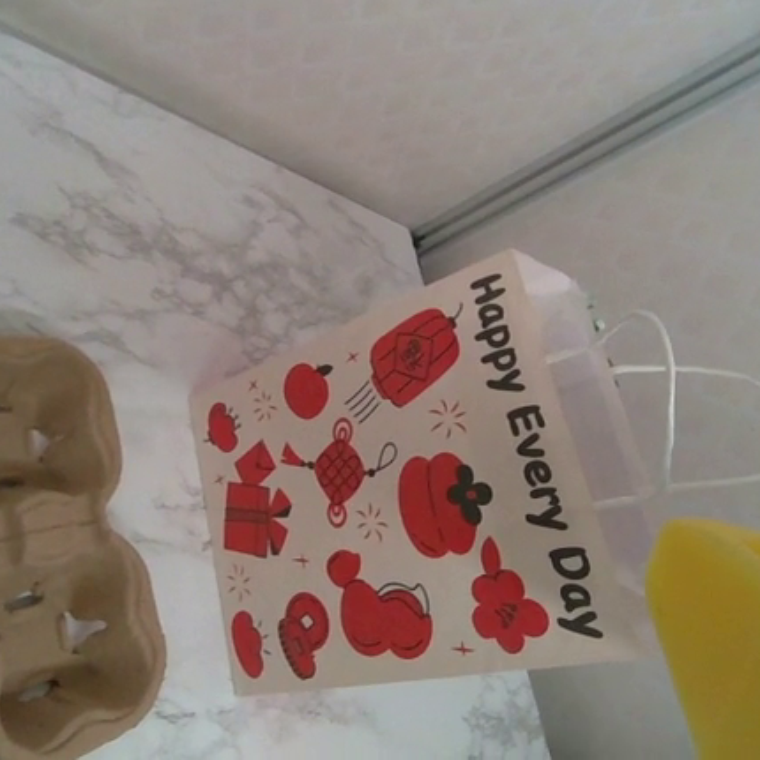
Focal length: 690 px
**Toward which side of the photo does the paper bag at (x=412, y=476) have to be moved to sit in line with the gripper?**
left

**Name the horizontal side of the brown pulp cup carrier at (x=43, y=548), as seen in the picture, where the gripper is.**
right

